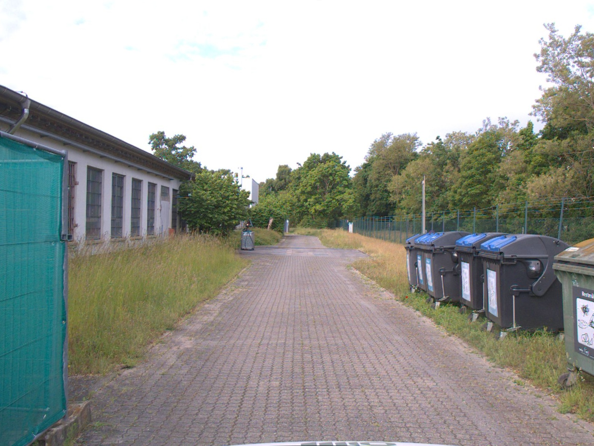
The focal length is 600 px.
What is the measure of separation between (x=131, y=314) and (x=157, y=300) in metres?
1.92

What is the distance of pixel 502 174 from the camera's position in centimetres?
5701

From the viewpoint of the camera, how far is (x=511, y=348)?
725cm

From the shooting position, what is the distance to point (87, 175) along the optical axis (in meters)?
18.7

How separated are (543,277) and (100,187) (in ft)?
53.2

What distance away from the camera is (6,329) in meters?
3.43

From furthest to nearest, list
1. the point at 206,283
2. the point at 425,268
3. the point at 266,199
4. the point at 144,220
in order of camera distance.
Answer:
the point at 266,199 → the point at 144,220 → the point at 206,283 → the point at 425,268

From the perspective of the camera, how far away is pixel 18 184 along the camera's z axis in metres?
3.60

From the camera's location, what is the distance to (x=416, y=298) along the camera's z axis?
12663 mm

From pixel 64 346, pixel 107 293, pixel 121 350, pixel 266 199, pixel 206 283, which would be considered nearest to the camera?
pixel 64 346

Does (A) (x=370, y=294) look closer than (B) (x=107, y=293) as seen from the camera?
No

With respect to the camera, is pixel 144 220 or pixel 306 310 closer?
pixel 306 310

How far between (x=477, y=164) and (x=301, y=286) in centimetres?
4820

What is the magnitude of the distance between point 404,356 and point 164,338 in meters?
3.31

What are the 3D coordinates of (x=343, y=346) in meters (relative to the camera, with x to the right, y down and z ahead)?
(0.61, 1.53, 7.79)

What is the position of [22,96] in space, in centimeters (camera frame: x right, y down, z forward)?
(-586, -256, 1296)

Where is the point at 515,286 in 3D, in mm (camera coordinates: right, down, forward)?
(2891, 803, 7844)

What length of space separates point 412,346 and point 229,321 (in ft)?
10.9

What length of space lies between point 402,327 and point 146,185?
1839 centimetres

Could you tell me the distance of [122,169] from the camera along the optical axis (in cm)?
2227

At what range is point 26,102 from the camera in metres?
13.2

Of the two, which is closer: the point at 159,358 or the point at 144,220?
the point at 159,358

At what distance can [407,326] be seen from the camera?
9846 millimetres
